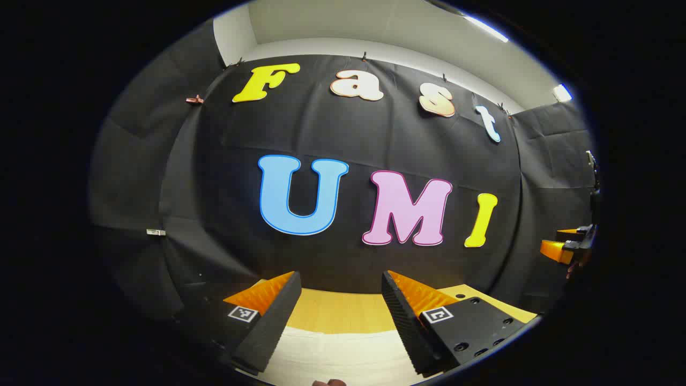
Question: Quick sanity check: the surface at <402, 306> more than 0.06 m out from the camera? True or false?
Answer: True.

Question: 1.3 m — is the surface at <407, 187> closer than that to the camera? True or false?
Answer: True.

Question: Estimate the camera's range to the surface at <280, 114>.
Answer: 0.534 m.

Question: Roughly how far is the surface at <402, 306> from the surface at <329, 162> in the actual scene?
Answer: 0.527 m.

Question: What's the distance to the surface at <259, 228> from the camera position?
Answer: 0.577 m.

